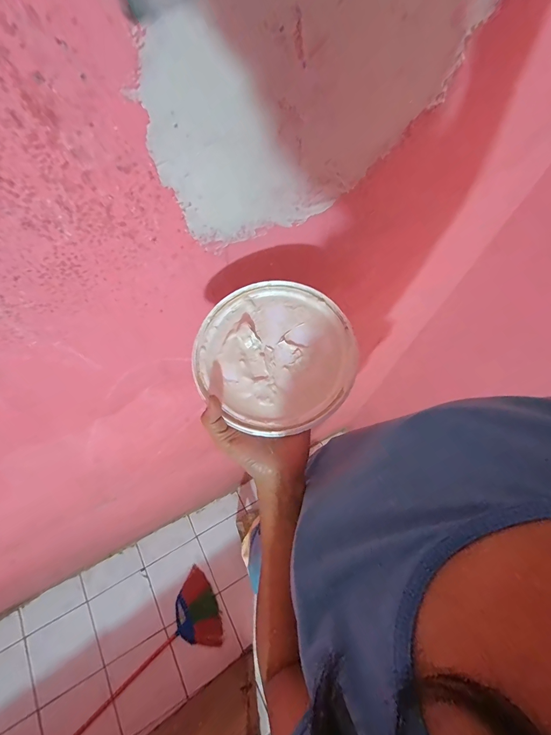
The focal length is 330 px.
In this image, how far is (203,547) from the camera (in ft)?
6.586

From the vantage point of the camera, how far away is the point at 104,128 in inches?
10.75

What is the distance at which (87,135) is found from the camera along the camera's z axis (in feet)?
0.891

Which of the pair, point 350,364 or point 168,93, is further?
point 350,364

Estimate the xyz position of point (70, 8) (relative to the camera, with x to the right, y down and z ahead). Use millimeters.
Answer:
(-131, -230, 213)

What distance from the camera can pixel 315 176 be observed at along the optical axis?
41.4 centimetres

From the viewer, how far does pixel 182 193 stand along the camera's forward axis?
352mm

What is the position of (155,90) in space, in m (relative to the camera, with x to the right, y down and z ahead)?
(-0.097, -0.224, 0.268)

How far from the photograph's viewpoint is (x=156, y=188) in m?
0.334

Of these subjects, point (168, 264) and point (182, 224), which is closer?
point (182, 224)

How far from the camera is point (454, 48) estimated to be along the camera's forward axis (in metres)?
0.370

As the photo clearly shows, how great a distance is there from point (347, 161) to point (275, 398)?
322mm

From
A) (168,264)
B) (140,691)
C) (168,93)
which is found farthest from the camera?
(140,691)

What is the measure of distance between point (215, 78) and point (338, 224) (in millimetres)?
286

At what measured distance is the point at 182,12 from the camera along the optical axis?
0.779ft

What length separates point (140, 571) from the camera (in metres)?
1.932

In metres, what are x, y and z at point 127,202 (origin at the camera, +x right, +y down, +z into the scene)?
(-0.148, -0.165, 0.332)

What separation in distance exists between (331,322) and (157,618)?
2.175 meters

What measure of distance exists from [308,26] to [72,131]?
0.217 meters

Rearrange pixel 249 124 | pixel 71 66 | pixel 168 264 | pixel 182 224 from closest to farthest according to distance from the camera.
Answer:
1. pixel 71 66
2. pixel 249 124
3. pixel 182 224
4. pixel 168 264

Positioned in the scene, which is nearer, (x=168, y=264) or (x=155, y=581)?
(x=168, y=264)

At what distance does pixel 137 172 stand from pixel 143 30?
0.102 meters

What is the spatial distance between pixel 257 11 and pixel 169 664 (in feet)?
7.938
